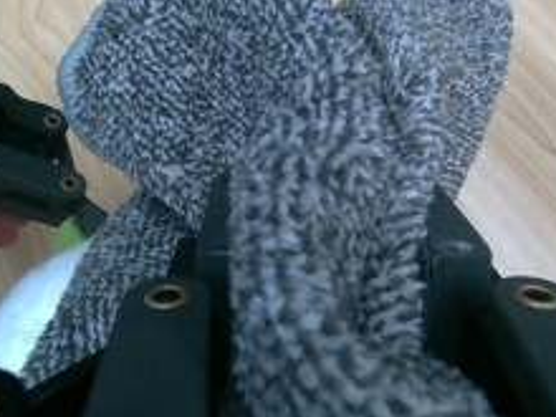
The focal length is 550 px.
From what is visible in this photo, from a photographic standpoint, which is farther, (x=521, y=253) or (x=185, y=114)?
(x=521, y=253)

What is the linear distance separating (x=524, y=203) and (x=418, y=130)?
14.4 cm

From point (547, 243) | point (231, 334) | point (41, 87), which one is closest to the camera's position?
point (231, 334)

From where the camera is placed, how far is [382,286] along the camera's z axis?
0.263 ft

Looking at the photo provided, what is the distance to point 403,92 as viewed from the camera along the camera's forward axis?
0.311 ft

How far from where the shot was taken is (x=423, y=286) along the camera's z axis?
0.080m

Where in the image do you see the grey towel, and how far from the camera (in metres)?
(322,205), 0.079 metres

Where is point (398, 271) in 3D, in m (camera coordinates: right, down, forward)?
(0.018, 0.009, 0.081)

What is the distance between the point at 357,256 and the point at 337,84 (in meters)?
0.030

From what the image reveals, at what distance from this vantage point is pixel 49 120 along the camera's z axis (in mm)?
168

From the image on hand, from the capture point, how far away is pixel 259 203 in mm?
80

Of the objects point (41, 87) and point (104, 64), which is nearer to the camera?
point (104, 64)

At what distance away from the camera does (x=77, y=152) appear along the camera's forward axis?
0.252 metres

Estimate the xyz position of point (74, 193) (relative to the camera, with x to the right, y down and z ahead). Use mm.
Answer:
(-61, -5, 165)

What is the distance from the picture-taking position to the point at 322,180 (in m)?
0.080

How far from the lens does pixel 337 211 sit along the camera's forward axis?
79 millimetres

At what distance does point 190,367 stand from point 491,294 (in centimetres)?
4.1
